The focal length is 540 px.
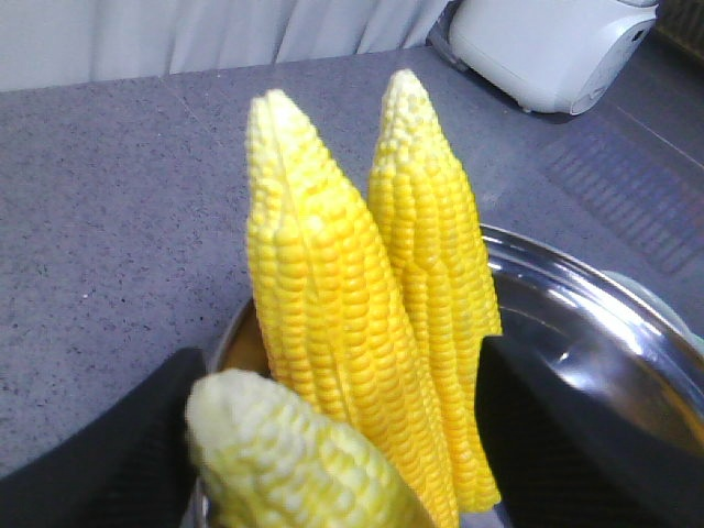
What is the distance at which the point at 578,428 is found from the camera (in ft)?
0.265

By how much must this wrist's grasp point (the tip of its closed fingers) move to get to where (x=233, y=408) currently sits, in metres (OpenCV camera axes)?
(-0.018, -0.002, -0.029)

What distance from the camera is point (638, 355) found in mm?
258

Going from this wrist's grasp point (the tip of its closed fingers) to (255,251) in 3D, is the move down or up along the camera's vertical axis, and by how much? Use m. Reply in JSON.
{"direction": "up", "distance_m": 0.027}

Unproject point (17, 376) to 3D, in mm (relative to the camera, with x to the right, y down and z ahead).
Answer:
(-163, 69, 275)

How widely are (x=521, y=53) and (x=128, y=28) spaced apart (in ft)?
1.491

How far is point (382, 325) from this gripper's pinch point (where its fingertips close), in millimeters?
44

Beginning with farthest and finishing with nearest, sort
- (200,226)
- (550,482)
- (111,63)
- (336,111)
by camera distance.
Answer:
(336,111) → (111,63) → (200,226) → (550,482)

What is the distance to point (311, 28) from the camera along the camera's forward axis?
58.9cm

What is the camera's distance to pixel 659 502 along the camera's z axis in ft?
0.202

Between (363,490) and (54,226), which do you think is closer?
(363,490)

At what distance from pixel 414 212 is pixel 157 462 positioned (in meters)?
0.132

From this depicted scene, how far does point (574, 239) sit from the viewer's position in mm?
552

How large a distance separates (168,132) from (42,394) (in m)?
0.242

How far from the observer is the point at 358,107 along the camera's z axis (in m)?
0.590

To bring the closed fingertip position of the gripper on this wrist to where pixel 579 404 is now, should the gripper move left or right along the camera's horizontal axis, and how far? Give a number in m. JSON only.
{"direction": "right", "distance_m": 0.038}

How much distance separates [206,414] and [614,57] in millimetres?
712

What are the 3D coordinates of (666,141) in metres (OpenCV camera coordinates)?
(0.493, -0.149, 0.835)

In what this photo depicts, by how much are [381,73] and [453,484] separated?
0.539 m

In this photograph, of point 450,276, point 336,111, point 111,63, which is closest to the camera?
point 450,276

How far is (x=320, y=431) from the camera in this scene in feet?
0.327

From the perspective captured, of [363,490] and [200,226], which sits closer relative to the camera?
[363,490]

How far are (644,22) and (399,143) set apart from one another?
604mm

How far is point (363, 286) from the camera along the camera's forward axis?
158 mm

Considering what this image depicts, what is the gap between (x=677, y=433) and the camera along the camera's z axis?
24.6 centimetres

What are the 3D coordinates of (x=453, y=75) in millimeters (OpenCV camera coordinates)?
(151, -221, 737)
